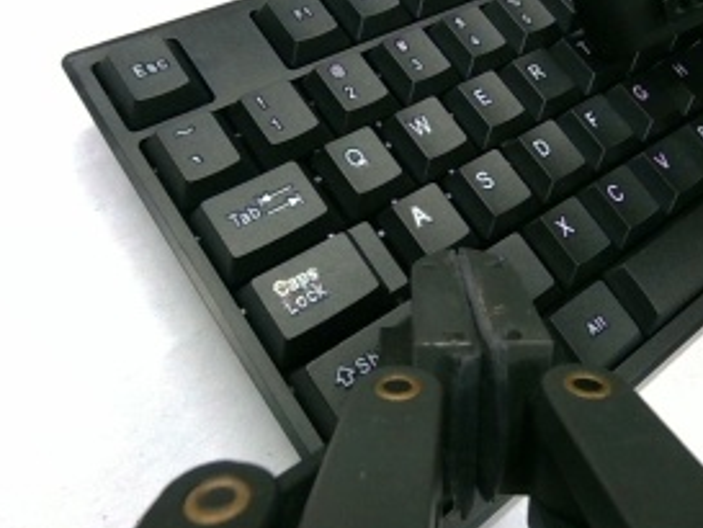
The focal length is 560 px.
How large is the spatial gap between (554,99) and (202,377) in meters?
0.106

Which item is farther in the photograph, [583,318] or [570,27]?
[570,27]

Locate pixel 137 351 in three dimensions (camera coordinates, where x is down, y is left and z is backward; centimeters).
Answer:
(1.8, 4.3, -11.9)

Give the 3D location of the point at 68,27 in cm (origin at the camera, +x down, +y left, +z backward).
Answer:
(-6.1, 7.3, -15.0)

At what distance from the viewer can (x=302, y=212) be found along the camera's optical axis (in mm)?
115

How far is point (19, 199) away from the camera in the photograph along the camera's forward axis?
0.130 metres

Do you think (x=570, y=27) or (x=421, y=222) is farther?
(x=570, y=27)

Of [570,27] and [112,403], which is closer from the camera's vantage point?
[112,403]

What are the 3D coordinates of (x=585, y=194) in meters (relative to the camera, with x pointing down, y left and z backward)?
(-0.016, -0.055, -0.127)

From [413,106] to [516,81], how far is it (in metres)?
0.031

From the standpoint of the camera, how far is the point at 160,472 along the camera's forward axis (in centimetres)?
11.0

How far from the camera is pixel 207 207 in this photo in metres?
0.112

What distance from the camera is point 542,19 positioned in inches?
5.69

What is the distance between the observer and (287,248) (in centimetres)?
11.4

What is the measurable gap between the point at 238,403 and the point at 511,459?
6.5 cm

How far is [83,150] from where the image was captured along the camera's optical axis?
0.137 metres

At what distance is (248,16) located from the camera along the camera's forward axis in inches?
5.34

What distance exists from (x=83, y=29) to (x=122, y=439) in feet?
0.345

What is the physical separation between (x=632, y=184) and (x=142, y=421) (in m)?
0.121

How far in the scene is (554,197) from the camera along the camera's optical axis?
0.128 m

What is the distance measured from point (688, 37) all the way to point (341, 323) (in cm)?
13.7
